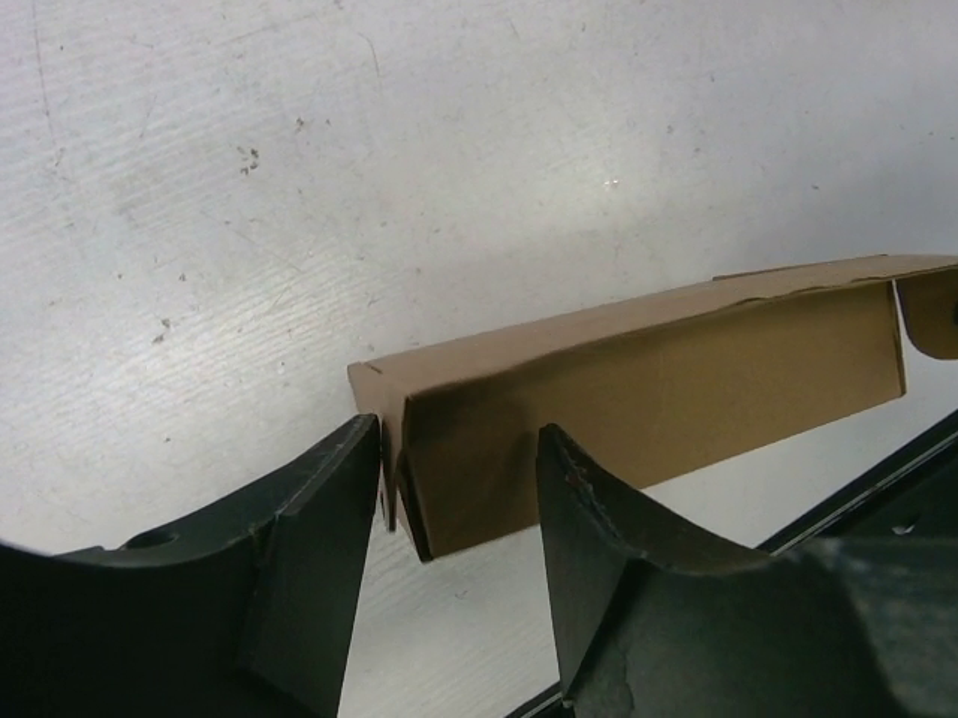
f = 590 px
What is the fingertip distance to the plain brown cardboard paper box near (674, 382)? Roughly is fine. Spell it out.
Seven centimetres.
